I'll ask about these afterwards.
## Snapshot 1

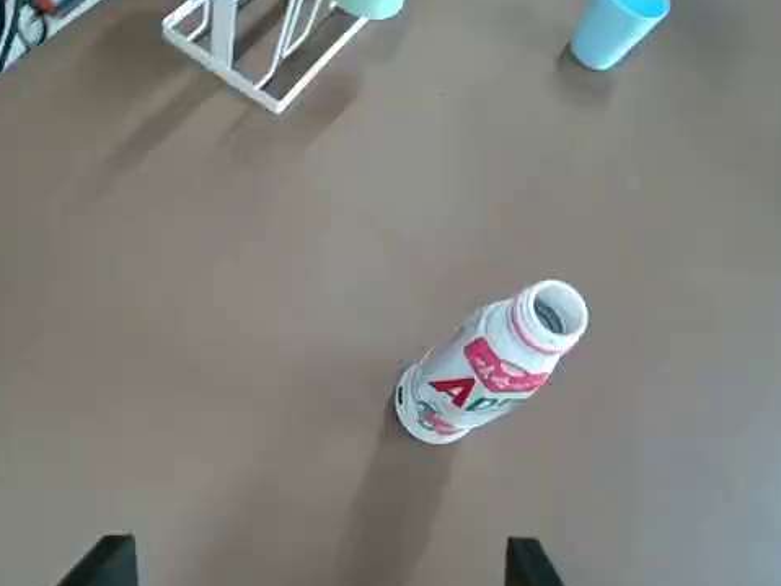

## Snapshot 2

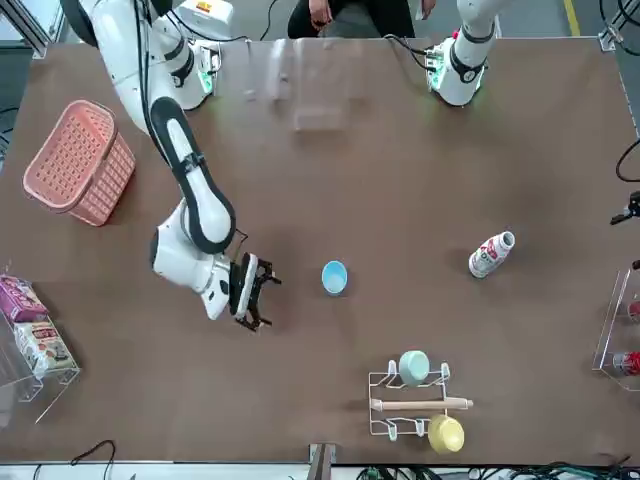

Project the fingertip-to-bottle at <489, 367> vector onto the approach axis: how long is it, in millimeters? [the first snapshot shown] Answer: 220 millimeters
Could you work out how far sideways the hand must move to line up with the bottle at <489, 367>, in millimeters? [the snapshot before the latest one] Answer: Right 81 millimeters
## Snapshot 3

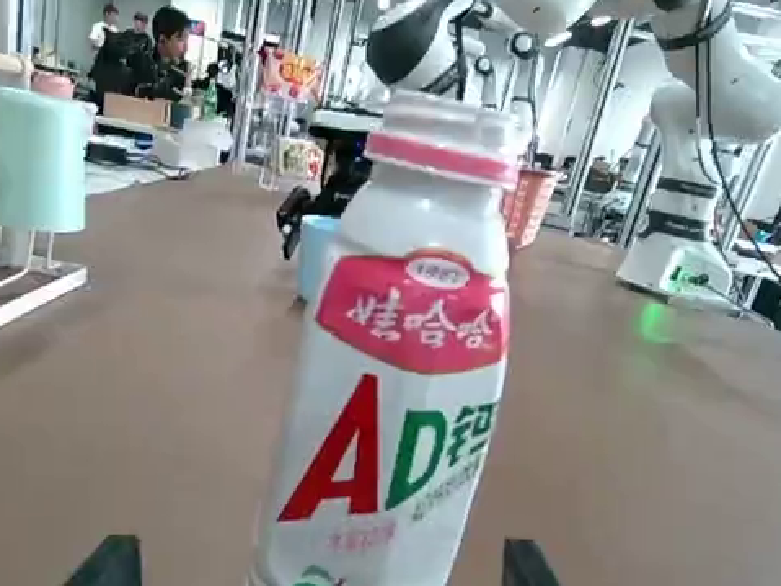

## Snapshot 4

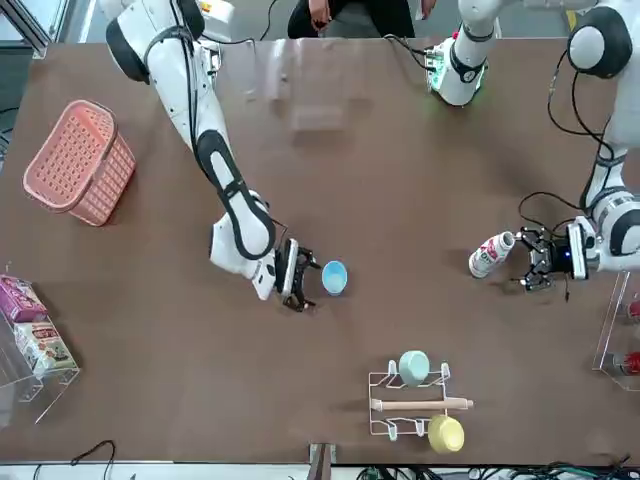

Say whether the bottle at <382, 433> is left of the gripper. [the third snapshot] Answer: No
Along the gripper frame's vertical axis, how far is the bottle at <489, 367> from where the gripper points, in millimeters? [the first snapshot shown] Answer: Up 8 millimeters
